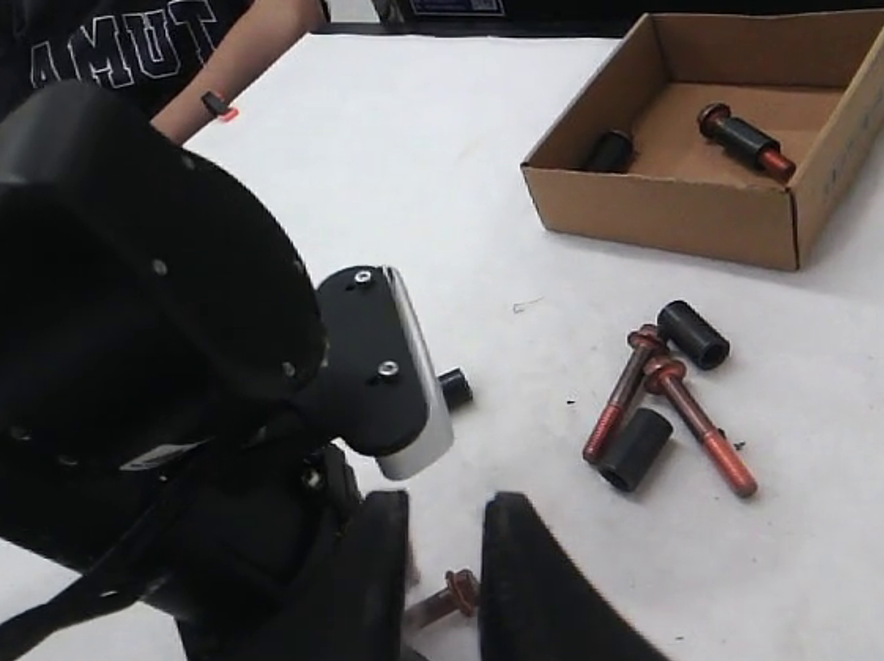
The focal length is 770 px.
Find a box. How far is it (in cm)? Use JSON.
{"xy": [815, 79], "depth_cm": 46.1}
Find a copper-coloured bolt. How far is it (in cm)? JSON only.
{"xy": [664, 370], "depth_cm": 35.8}
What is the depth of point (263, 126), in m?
0.741
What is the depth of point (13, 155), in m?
0.133
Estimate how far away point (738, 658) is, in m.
0.281
